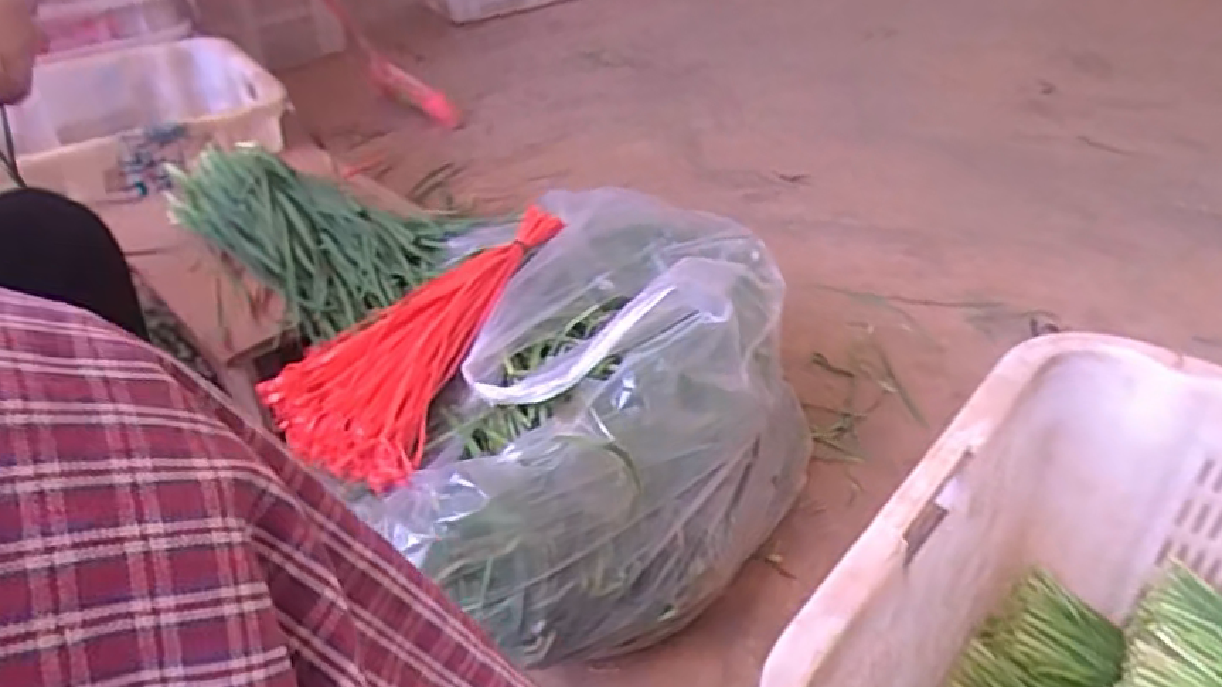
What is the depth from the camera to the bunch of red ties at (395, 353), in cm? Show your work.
Edges: (270, 414), (562, 225)
True span across the line of sight: about 33.1 cm
Span in pixels = sqrt((562 - 270)^2 + (414 - 225)^2) = 348 px
Focal length: about 820 px
Distance = focal length * true span / span in pixels = 820 * 33.1 / 348 = 78.0 cm
